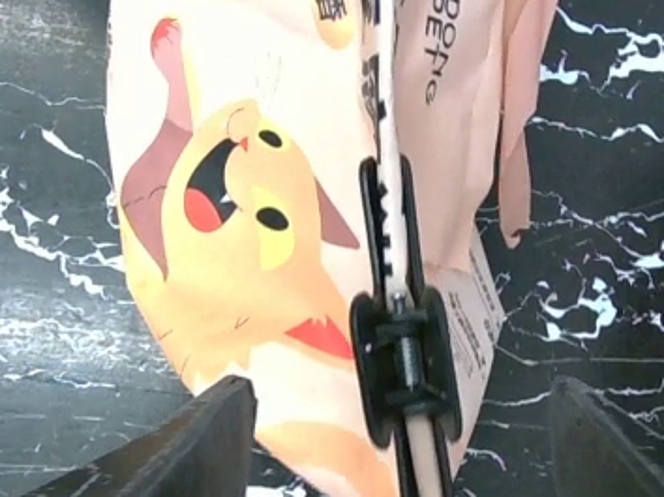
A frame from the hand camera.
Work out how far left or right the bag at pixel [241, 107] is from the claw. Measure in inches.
Left: 2.0 in

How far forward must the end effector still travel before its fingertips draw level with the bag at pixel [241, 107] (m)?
0.111 m

